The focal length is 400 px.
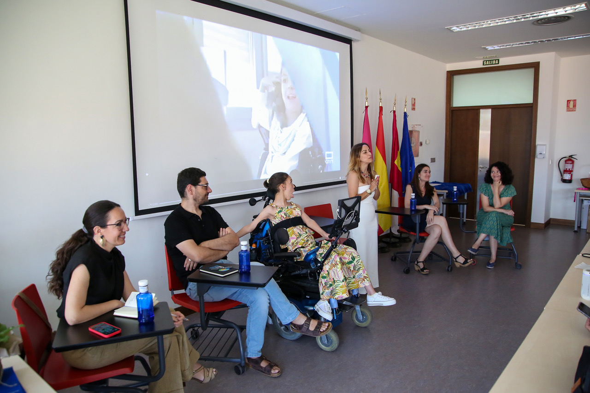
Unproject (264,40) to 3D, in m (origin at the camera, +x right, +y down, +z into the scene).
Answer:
(-0.30, -1.57, 4.06)

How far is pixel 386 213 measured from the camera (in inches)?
191

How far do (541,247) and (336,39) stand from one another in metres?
4.12

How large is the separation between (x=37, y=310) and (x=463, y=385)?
242cm

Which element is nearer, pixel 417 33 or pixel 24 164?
pixel 24 164

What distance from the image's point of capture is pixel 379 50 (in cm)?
591

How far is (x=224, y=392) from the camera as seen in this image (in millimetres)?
2465

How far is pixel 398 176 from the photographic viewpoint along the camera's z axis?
5.99 m

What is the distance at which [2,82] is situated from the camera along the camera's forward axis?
7.89ft

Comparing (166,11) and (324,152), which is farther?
(324,152)

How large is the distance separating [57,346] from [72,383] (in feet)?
0.92

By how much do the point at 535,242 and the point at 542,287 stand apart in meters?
2.27

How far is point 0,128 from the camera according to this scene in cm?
241

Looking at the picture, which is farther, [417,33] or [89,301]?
[417,33]

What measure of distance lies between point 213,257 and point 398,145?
13.7 ft

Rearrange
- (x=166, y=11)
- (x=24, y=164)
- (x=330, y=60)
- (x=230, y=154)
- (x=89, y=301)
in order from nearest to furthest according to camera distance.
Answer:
(x=89, y=301)
(x=24, y=164)
(x=166, y=11)
(x=230, y=154)
(x=330, y=60)

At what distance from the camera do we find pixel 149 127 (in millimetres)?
3143

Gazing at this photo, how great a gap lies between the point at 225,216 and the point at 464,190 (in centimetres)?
453

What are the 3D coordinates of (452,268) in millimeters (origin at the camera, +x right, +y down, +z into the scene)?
(1893, 870, 4867)

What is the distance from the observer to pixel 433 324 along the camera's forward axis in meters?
3.36

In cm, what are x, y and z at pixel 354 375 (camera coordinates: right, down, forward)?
(38, 116, 263)

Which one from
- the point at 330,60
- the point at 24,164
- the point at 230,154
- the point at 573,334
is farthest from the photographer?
the point at 330,60

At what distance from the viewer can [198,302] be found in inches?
106
